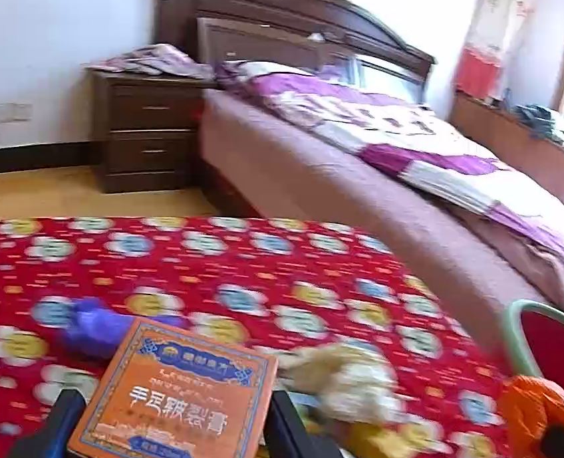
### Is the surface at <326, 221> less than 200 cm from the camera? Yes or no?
Yes.

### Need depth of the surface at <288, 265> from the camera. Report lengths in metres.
0.402 m.

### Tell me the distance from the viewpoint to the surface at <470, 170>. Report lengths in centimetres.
157.4 cm.

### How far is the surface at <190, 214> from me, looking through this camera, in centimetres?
164.0 cm.

